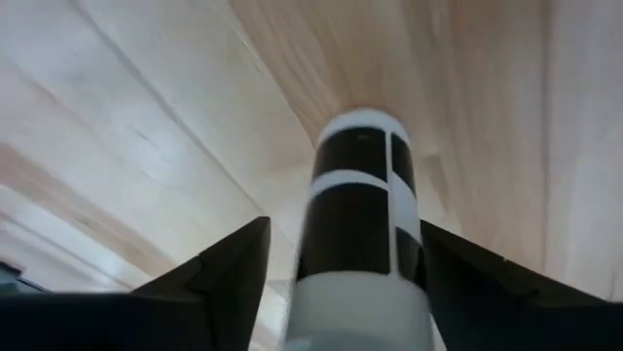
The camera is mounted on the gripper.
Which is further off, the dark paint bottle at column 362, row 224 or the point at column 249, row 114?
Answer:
the point at column 249, row 114
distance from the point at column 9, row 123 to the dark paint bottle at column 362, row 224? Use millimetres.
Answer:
164 mm
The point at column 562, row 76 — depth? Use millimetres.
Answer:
92 mm
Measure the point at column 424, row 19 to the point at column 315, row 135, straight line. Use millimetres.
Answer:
53 mm
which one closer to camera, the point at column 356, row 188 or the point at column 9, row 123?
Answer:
the point at column 356, row 188
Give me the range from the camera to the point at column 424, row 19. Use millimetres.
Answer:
86 mm
